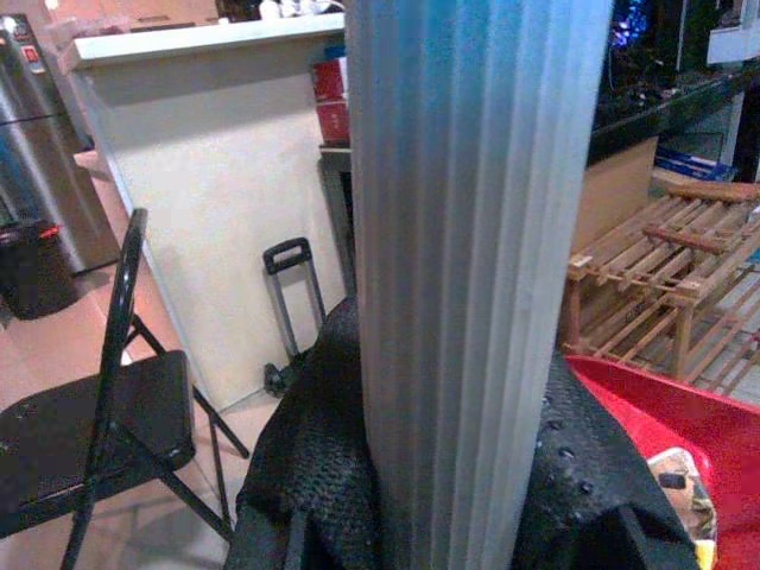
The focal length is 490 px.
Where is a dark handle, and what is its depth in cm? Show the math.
Location: (299, 244)
Endpoints: (265, 263), (309, 245)
Size in pixels = sqrt((309 - 265)^2 + (263 - 245)^2) = 48 px
Actual size: about 14.0 cm
Depth = focal length * actual size / size in pixels = 490 * 14.0 / 48 = 142.9 cm
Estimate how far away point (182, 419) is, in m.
0.852
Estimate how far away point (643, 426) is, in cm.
68.4
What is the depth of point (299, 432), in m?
0.061
